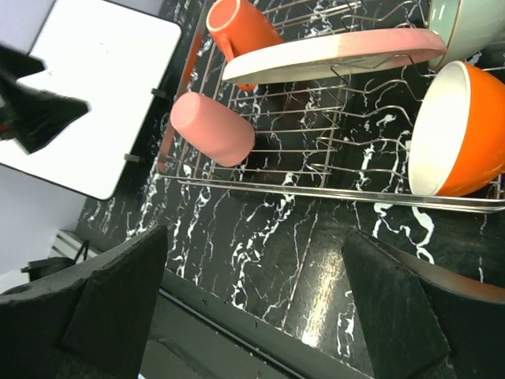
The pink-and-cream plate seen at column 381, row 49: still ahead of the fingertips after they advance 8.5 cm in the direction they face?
yes

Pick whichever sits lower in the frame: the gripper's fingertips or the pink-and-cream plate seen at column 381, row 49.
the gripper's fingertips

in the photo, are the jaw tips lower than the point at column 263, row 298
no

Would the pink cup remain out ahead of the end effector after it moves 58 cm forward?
no

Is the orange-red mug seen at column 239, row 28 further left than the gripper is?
yes

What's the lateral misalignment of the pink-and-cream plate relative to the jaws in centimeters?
9.0 right

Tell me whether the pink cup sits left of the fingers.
yes

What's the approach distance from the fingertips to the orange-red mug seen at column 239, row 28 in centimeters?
34.5

